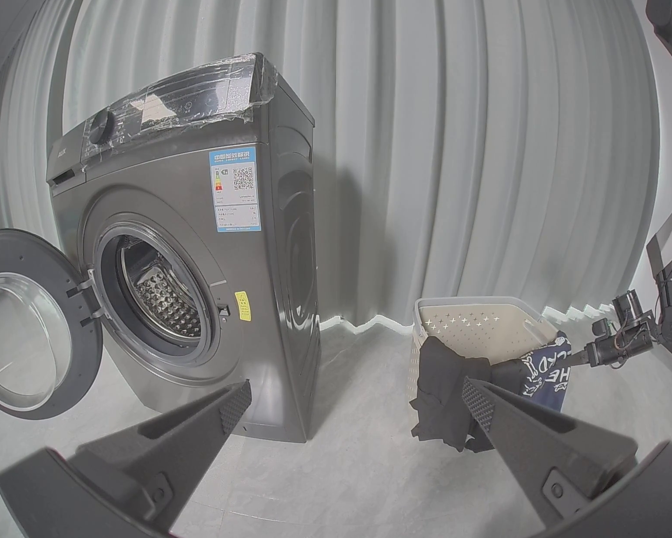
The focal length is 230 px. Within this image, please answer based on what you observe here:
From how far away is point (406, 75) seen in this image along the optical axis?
2.141ft

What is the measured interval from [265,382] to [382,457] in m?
0.400

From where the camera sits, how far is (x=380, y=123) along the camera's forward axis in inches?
28.25

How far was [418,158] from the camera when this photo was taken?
0.746 m

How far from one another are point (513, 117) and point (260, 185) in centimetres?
100.2

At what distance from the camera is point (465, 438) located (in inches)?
14.95

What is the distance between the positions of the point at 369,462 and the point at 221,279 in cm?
59.2

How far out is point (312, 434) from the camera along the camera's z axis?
0.576m

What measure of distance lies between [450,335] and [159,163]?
0.816 metres

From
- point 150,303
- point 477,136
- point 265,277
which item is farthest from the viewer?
point 477,136

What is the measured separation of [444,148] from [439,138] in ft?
0.234

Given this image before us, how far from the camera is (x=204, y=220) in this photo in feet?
0.979

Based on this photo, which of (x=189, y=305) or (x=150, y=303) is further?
(x=189, y=305)

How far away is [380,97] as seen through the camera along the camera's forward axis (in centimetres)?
67.2

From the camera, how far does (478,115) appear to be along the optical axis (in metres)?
0.630

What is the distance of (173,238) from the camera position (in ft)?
1.061

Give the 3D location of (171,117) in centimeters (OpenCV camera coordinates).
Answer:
(-22.6, -20.4, 23.3)

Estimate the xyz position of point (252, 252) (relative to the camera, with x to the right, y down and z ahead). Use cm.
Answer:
(-11.9, -2.3, 31.3)

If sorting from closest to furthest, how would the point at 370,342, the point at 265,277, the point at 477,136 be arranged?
the point at 265,277 → the point at 477,136 → the point at 370,342

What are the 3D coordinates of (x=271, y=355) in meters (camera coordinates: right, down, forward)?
(-0.119, 0.157, 0.390)

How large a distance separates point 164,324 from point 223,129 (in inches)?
21.14

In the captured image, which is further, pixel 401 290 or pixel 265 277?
pixel 401 290

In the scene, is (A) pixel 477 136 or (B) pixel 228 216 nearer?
(B) pixel 228 216
